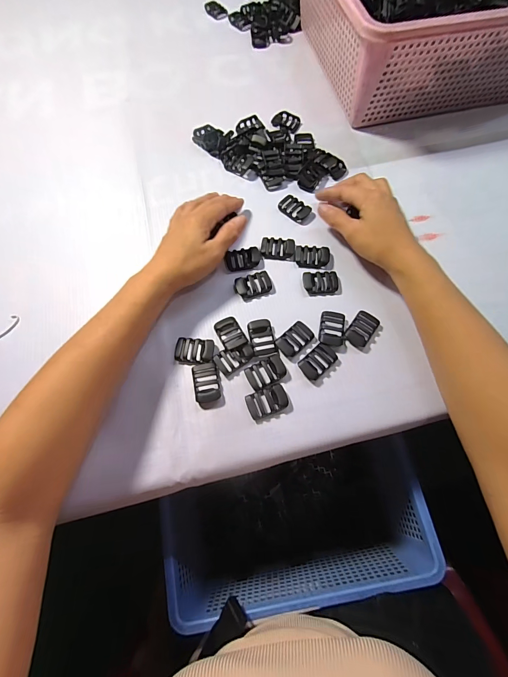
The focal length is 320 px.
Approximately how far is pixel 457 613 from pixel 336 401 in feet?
0.876

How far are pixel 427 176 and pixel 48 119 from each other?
1.723ft

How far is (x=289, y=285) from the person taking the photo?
0.356 meters

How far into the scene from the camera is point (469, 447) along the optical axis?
0.268 m

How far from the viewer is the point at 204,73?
484 mm

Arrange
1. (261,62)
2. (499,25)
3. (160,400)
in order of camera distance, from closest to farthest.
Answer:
(160,400) → (499,25) → (261,62)

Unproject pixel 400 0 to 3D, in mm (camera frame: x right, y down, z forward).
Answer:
(189, -436, 412)

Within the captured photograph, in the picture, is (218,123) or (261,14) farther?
(261,14)

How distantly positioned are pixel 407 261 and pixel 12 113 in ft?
1.830

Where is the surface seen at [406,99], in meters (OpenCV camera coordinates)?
(0.199, -0.312, 0.418)

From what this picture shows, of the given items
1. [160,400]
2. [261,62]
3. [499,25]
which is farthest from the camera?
[261,62]

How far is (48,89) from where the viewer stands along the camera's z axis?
1.525 ft

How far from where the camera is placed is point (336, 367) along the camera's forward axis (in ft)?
1.052

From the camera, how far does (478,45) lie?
0.371 m

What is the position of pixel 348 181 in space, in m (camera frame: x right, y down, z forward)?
(0.108, -0.180, 0.366)

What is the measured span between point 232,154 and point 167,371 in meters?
0.298

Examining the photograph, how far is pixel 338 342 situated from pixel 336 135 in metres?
0.309

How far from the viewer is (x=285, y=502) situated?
0.455 metres

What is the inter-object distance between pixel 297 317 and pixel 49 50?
1.941ft

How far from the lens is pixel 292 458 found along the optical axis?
12.09 inches

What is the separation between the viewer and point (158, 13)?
54.8 centimetres

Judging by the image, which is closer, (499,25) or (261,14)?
(499,25)

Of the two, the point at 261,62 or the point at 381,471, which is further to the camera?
the point at 261,62
